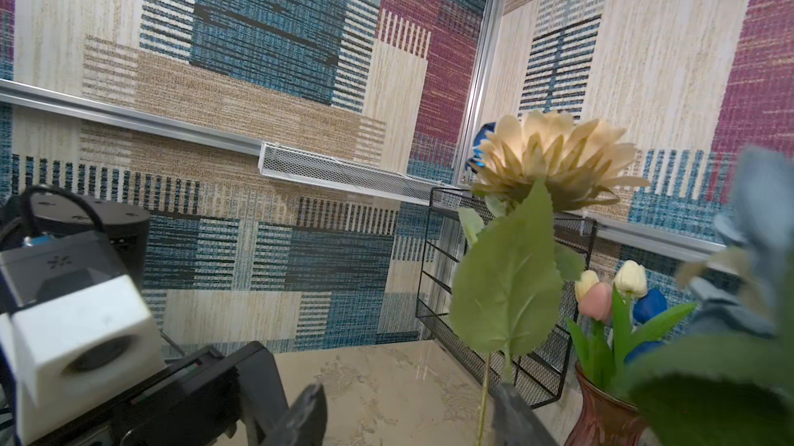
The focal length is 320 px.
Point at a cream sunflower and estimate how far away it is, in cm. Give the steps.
Position in the image: (552, 157)
Edge pixels: (550, 112), (562, 211)
Size in the image = sqrt((562 - 550)**2 + (211 - 112)**2) = 100 px
Actual size ~ 5.4 cm
Distance = focal length * actual size / size in the image = 320 * 5.4 / 100 = 17.3 cm
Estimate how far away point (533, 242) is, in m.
0.171
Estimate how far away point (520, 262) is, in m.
0.174
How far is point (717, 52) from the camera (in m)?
0.428
